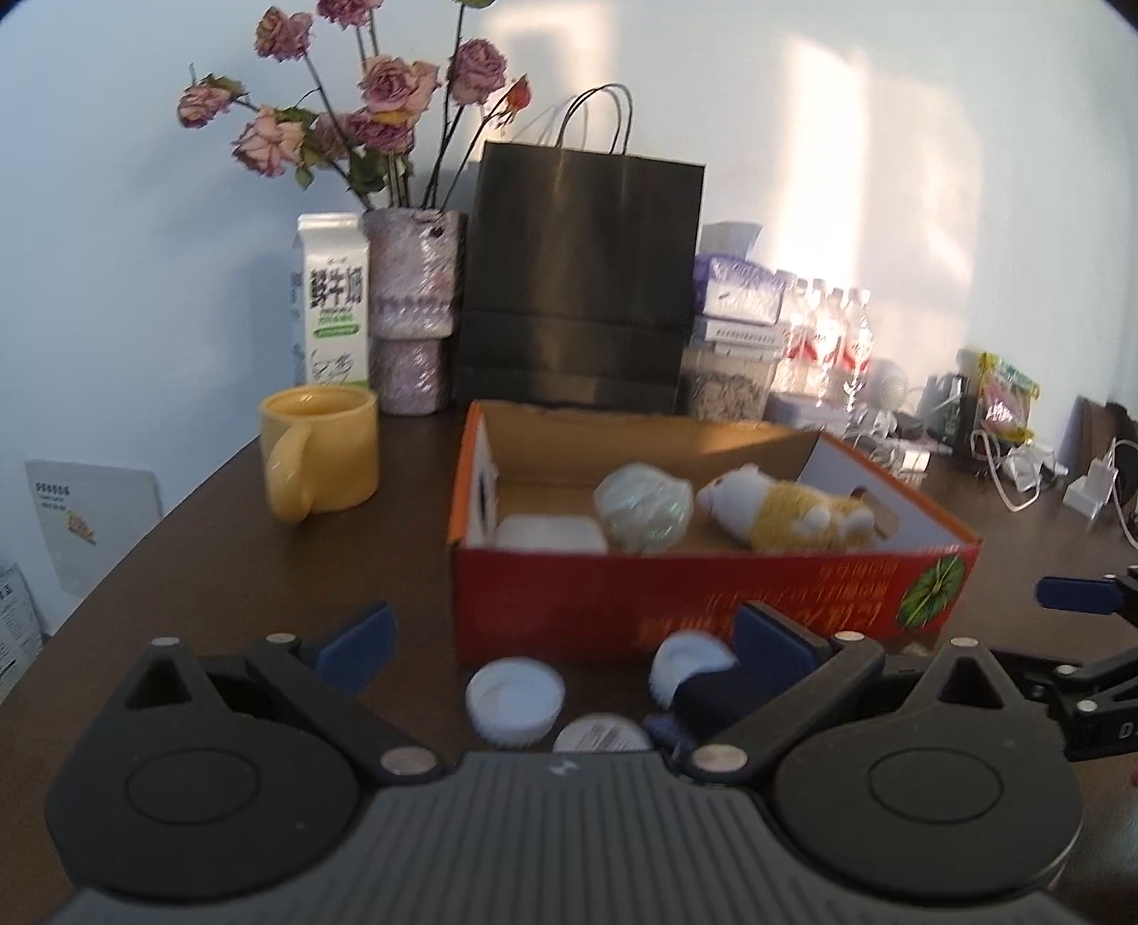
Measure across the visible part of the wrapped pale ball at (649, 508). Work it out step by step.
True size ≈ 6.5 cm
Endpoints: (594, 508), (693, 508)
Size in the image = 693 - 594 = 99 px
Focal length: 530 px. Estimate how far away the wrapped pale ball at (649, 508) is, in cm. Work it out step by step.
Depth = focal length · true size / size in the image = 530 · 6.5 / 99 = 34.8 cm
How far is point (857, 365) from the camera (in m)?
0.681
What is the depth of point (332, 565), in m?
0.316
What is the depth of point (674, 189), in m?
0.522
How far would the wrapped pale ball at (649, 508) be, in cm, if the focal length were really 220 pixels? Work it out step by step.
Depth = focal length · true size / size in the image = 220 · 6.5 / 99 = 14.4 cm
